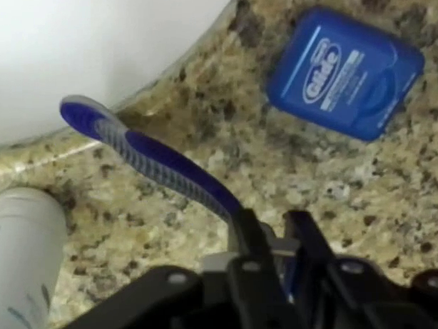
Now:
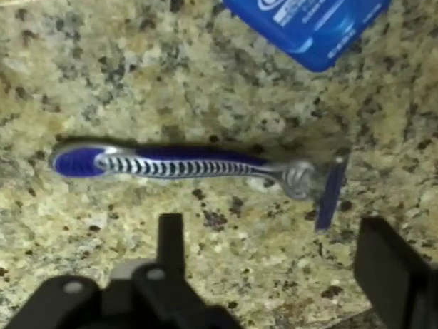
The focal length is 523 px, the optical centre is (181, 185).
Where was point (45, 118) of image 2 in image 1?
[132, 232]
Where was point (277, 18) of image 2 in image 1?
[324, 106]
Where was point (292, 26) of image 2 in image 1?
[338, 110]
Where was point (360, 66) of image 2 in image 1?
[408, 122]
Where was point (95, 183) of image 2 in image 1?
hidden
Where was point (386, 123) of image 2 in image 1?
out of view
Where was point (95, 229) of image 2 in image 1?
hidden
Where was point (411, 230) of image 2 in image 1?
out of view
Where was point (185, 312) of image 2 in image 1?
on the gripper
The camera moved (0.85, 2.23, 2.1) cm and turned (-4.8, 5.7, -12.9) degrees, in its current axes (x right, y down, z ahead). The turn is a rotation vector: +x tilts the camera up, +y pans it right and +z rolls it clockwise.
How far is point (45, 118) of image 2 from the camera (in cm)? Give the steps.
Match in image 1: (132, 232)
Lens distortion: small
With the camera's turn undone = (132, 232) rotated by (4.8, -5.7, 12.9) degrees = (75, 171)
Parallax in y = 171 − 118 = 53 px
Pixels from centre = 171 − 185 = -14 px
Depth = (focal length × move down − pixels from centre × move ahead) / parallax = (523 × 2.23 − (-14) × 2.1) / 53 = (1166.29 − (-29.4)) / 53 = 1195.69 / 53 = 22.6 cm
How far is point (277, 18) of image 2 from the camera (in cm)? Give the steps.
Match in image 1: (324, 106)
Lens distortion: small
With the camera's turn undone = (324, 106) rotated by (4.8, -5.7, 12.9) degrees = (290, 91)
Parallax in y = 91 − 18 = 73 px
Pixels from centre = 91 − 185 = -94 px
Depth = (focal length × move down − pixels from centre × move ahead) / parallax = (523 × 2.23 − (-94) × 2.1) / 73 = (1166.29 − (-197.4)) / 73 = 1363.69 / 73 = 18.7 cm
